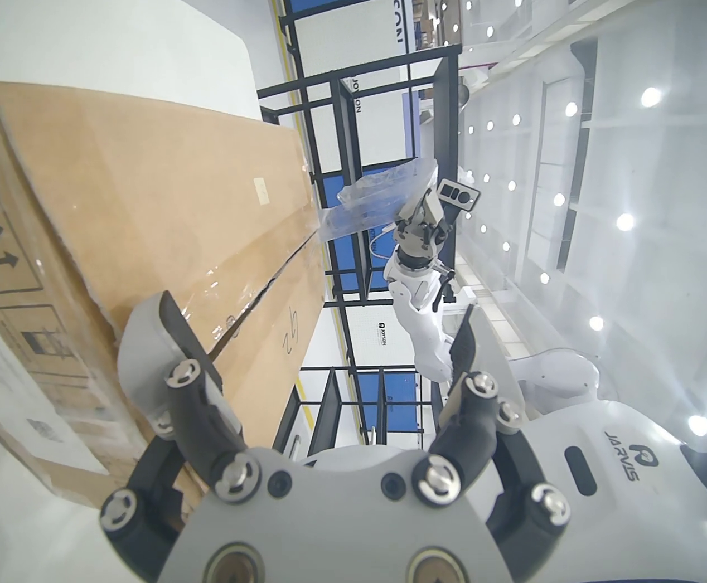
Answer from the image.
Question: depth check: the surface at (x=558, y=101) vs the box at (x=163, y=182), which is farther
Answer: The surface at (x=558, y=101)

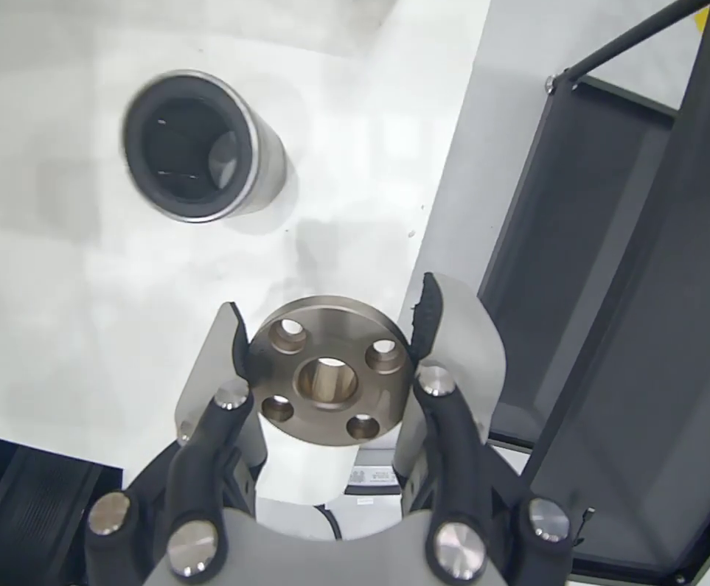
Question: depth check: the round metal disc at (x=329, y=380) vs the surface at (x=540, y=129), which is farther
Answer: The surface at (x=540, y=129)

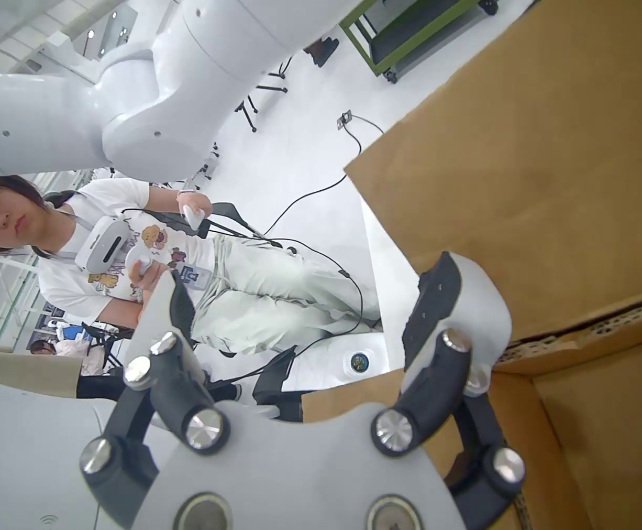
Question: depth check: the surface at (x=268, y=191) vs the surface at (x=65, y=491), which is farther
Answer: The surface at (x=268, y=191)

